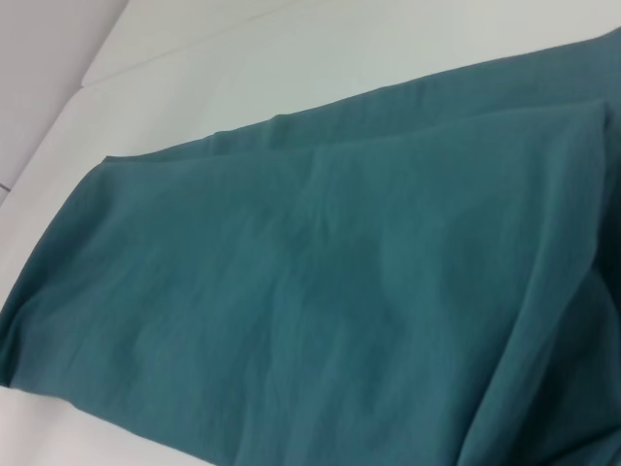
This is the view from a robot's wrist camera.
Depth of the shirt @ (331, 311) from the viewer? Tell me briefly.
Maybe 11.8 in.
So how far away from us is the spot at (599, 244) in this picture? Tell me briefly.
Roughly 9.1 in.
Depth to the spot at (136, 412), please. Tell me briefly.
I'd estimate 14.0 in.
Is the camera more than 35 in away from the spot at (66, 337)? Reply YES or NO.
NO
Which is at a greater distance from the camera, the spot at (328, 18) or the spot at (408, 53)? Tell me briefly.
That's the spot at (328, 18).
